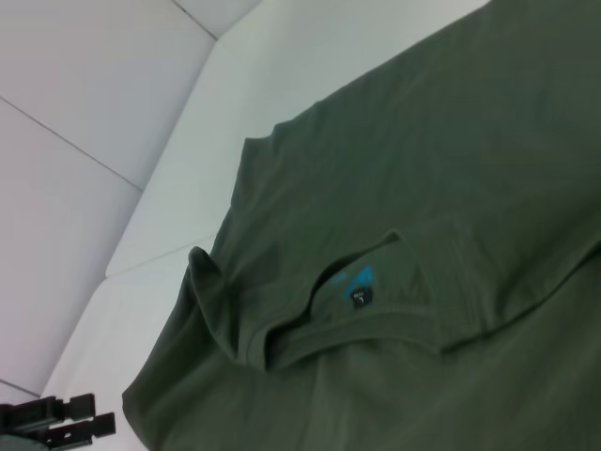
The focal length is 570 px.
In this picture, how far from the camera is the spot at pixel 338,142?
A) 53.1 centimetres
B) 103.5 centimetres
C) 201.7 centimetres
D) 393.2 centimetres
A
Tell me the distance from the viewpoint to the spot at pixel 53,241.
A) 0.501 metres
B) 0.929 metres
B
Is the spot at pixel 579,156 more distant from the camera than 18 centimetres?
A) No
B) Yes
B
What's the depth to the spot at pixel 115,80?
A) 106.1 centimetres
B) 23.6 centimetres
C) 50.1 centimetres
A
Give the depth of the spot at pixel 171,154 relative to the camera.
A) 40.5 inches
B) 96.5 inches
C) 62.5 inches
A
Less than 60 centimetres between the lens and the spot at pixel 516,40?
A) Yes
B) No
A
